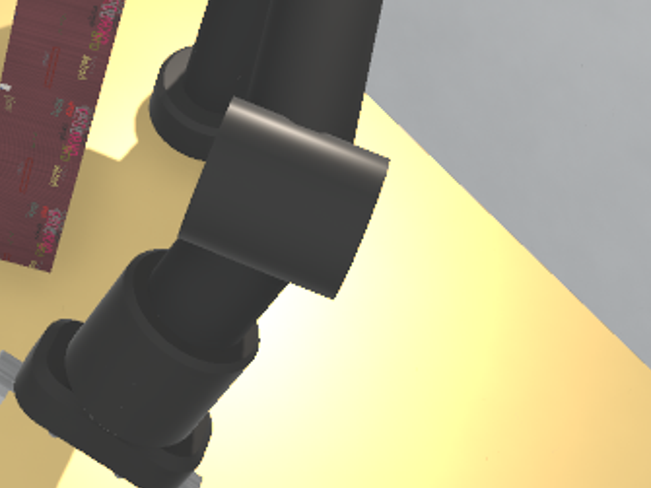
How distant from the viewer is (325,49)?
72.7 centimetres

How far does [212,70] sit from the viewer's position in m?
1.145

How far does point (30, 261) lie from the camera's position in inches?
43.30

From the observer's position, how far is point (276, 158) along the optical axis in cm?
68.6
